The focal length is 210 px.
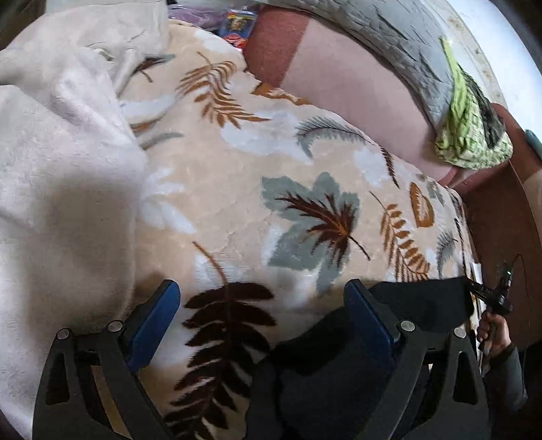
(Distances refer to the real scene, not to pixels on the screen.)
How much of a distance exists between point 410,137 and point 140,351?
2.028ft

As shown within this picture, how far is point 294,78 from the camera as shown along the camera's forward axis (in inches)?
13.58

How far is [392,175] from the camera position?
361 mm

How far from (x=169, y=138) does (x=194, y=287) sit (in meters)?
0.126

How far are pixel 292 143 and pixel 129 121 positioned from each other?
0.623ft

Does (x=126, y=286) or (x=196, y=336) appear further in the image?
(x=196, y=336)

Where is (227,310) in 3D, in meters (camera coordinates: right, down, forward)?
(-0.028, 0.058, 0.124)

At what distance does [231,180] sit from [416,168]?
560 mm

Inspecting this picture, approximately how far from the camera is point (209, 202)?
0.164 meters

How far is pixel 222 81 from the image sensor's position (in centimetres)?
24.9

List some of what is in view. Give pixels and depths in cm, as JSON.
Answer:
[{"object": "leaf-patterned blanket", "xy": [237, 175], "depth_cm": 18.7}, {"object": "pink sofa", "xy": [341, 82], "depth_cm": 34.8}]

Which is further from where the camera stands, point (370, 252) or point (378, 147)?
point (378, 147)

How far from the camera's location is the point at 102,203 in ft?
0.257

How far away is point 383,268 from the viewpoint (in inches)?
9.00

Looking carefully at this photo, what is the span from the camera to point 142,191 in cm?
12.6

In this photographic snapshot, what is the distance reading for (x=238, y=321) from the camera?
4.79 inches

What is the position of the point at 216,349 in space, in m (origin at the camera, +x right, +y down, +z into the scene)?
(-0.034, 0.081, 0.112)

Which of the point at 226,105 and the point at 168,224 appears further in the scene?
the point at 226,105
